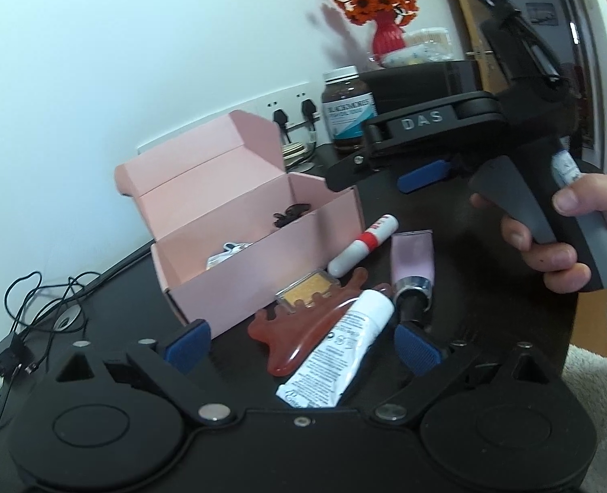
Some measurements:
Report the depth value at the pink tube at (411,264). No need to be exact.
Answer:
208 mm.
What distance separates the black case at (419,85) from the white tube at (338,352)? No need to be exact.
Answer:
507 mm.
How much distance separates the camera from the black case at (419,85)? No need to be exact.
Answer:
470 mm.
